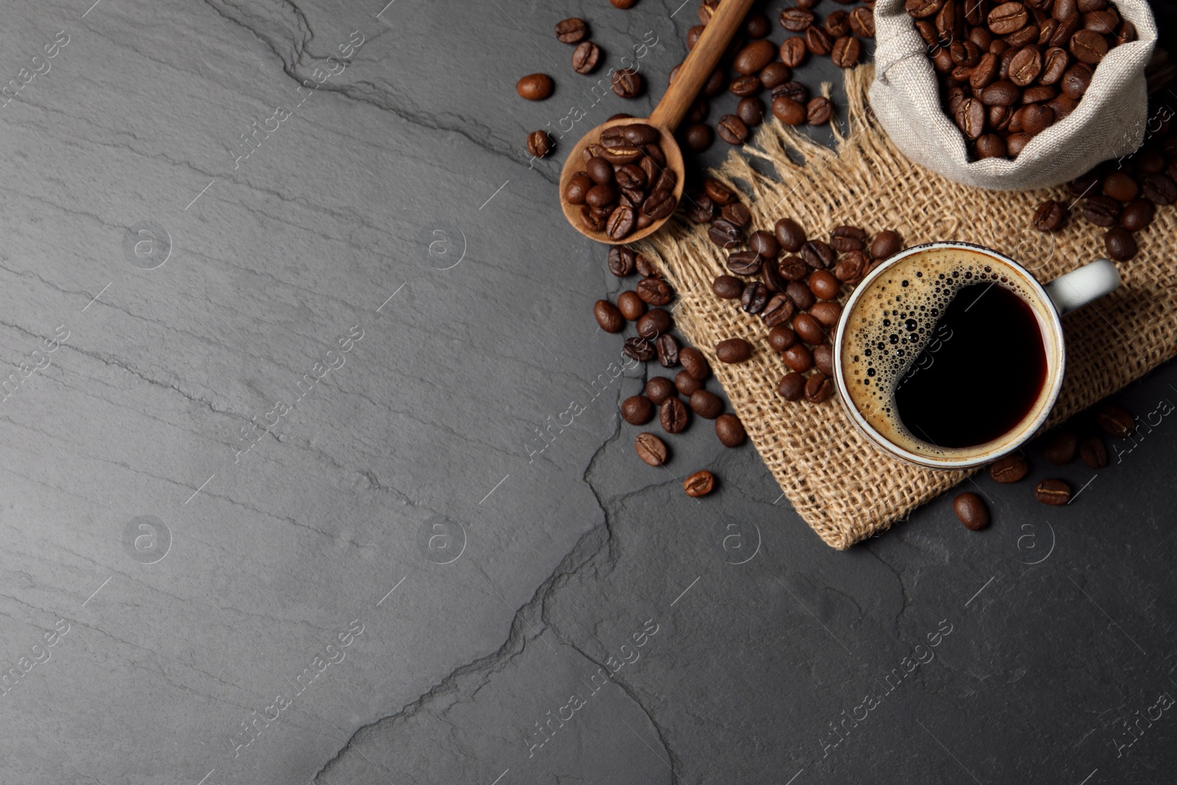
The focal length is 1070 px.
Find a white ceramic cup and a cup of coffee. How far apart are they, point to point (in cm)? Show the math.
White ceramic cup: pixel (1050, 332), depth ≈ 35.7 cm
Cup of coffee: pixel (956, 351), depth ≈ 37.1 cm
Gap in the image plane ≈ 2.7 cm
Depth gap = 37.1 - 35.7 = 1.4 cm
Total distance = √(gap in the image plane² + depth gap²) = √(2.7² + 1.4²) = 3.0 cm
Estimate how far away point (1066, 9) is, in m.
0.379
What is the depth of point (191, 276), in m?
0.452
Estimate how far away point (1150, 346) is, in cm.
40.9
